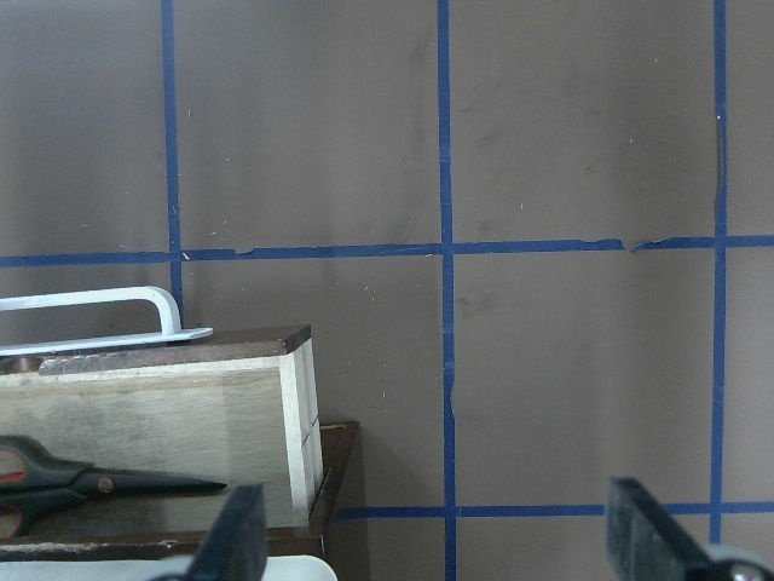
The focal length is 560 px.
(1) how far is the scissors at (41, 484) off the gripper centerline, left or right?
1) left: 25.5 centimeters 2) right: 25.5 centimeters
Solution: 1
(2) how far in front of the tool tip is the scissors at (41, 484), along the approach
1) 139.5 centimeters 2) 40.1 centimeters 3) 74.8 centimeters 4) 21.5 centimeters
Solution: 4
